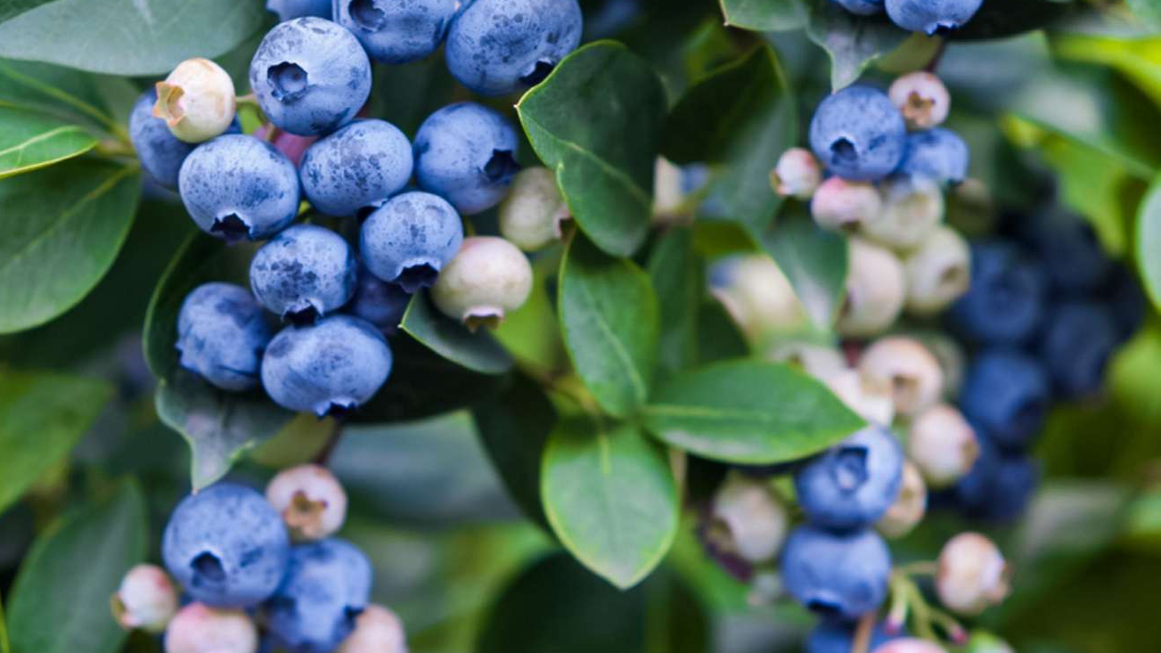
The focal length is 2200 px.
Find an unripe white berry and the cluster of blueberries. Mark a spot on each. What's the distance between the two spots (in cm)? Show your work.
Unripe white berry: at (484, 281), depth ≈ 24.7 cm
Cluster of blueberries: at (358, 165), depth ≈ 23.8 cm
Offset across the image ≈ 1.9 cm
Depth offset = 24.7 − 23.8 = 0.9 cm
Total distance = √(offset across the image² + depth offset²) = √(1.9² + 0.9²) = 2.1 cm
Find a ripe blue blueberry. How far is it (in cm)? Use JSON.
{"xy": [513, 35], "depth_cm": 24.2}
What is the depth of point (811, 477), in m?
0.274
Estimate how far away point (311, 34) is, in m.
0.237
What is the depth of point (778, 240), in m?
0.272
